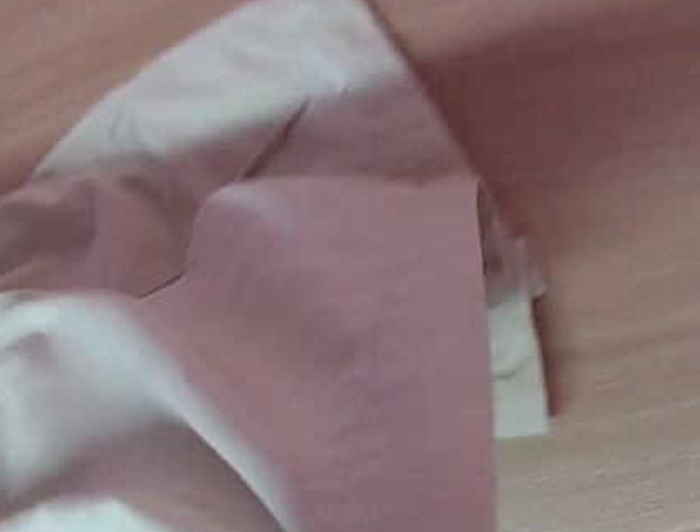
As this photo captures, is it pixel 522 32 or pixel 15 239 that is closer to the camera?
pixel 522 32

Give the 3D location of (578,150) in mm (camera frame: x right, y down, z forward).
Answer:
(107, -54, 318)

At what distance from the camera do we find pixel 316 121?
380mm

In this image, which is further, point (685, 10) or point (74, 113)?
point (74, 113)

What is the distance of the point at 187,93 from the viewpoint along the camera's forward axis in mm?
408

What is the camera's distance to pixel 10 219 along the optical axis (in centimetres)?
44.0

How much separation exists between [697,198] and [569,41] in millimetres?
103

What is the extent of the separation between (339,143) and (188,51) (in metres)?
0.12

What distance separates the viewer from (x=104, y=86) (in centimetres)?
45.9

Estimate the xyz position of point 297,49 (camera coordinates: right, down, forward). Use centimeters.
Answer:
(-3.0, -12.3, 39.2)

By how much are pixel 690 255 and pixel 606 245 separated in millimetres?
39

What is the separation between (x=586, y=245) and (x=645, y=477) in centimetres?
10.8

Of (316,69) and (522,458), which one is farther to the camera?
(316,69)

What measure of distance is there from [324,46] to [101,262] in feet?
0.59

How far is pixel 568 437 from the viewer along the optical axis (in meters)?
0.29

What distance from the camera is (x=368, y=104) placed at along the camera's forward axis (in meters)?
0.37

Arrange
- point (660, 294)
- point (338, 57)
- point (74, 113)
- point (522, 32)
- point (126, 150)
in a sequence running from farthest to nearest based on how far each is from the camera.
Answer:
point (74, 113)
point (126, 150)
point (338, 57)
point (522, 32)
point (660, 294)

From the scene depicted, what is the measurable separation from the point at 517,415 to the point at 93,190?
0.28 m

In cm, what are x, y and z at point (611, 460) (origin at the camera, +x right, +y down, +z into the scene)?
(11.3, 8.5, 28.3)

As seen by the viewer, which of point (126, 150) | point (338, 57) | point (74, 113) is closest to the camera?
point (338, 57)

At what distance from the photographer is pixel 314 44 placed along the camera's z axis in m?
0.39

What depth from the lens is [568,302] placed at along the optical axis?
306 mm

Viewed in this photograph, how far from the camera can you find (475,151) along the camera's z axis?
339 mm
